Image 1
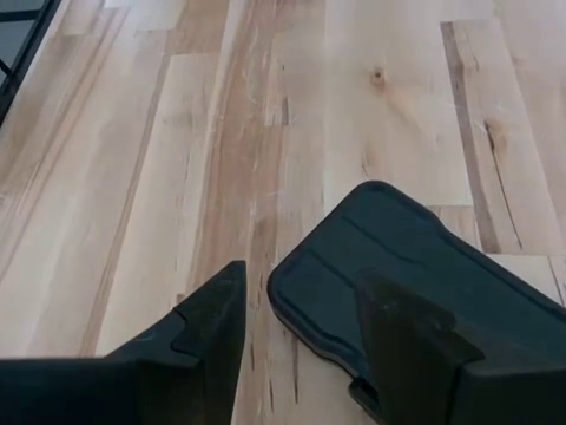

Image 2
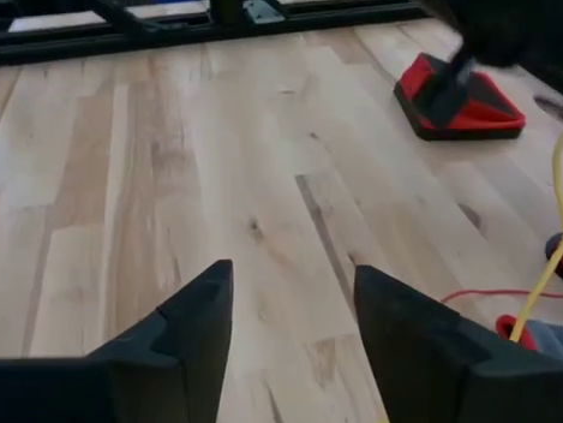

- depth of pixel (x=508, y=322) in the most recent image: 27 cm
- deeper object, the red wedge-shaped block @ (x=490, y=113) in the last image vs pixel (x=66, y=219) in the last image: The red wedge-shaped block @ (x=490, y=113) in the last image
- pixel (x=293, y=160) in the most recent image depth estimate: 40 cm
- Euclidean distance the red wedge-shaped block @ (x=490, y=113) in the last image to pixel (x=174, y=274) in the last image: 35 cm
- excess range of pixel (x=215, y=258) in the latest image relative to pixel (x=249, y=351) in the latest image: 5 cm
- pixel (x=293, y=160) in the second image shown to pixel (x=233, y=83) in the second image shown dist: 17 cm
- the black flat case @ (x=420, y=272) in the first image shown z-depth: 19 cm
